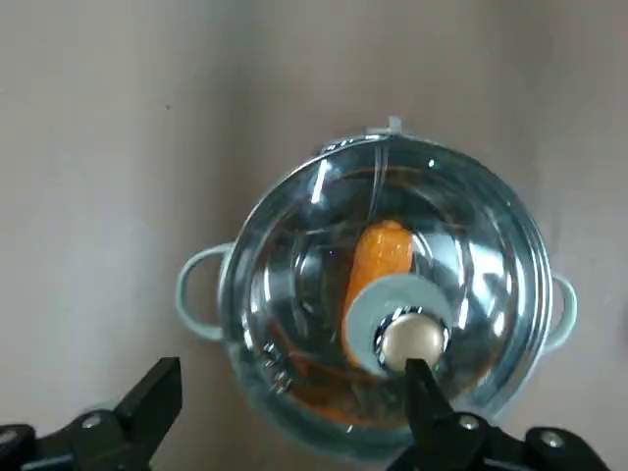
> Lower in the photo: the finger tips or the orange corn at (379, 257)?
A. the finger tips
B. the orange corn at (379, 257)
A
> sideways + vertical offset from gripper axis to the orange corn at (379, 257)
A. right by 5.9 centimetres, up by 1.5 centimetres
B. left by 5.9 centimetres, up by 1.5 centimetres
A
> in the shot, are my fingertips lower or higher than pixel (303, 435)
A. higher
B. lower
A
